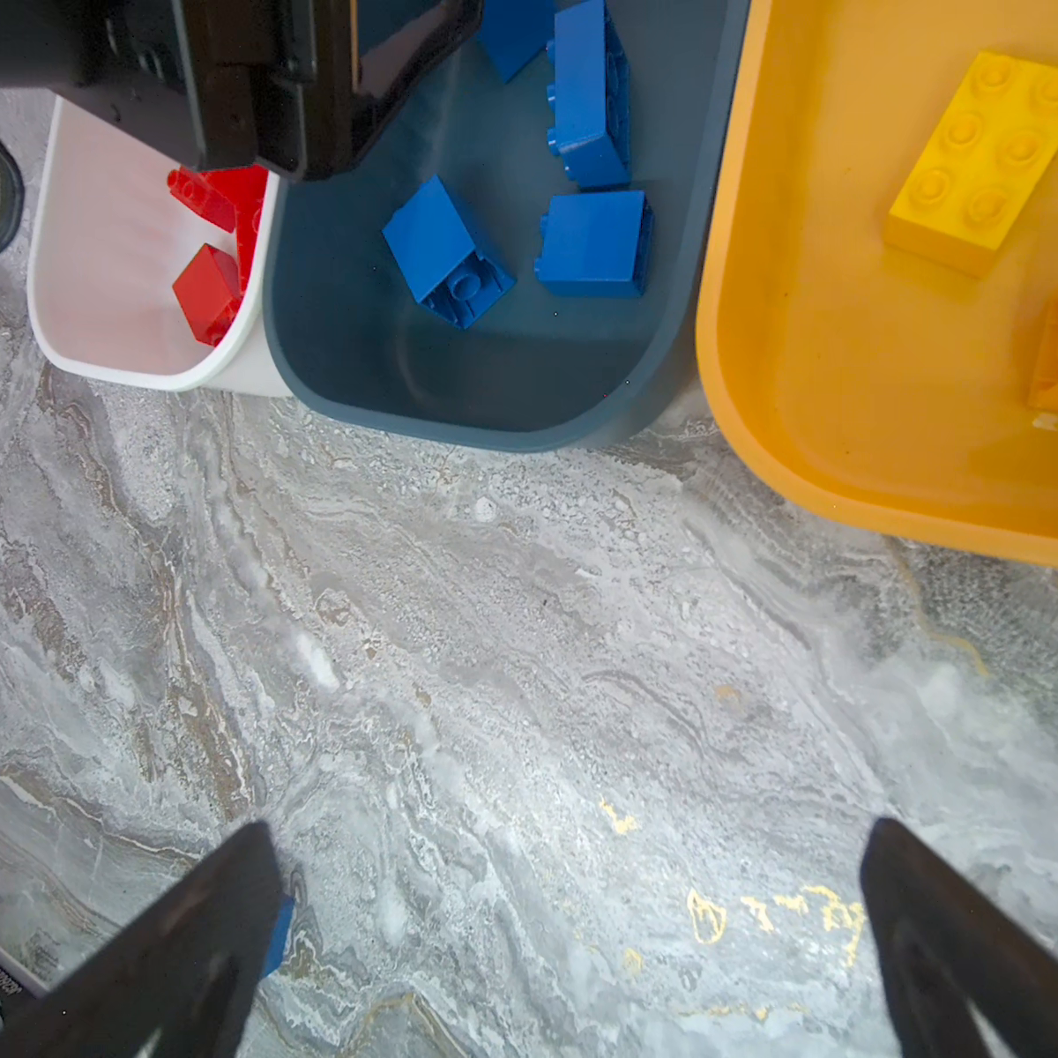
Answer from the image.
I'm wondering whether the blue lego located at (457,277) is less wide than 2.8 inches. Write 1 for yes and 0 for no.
1
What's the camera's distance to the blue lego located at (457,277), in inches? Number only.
9.4
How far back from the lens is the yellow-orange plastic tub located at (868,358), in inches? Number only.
7.8
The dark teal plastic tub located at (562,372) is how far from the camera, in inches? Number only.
9.5
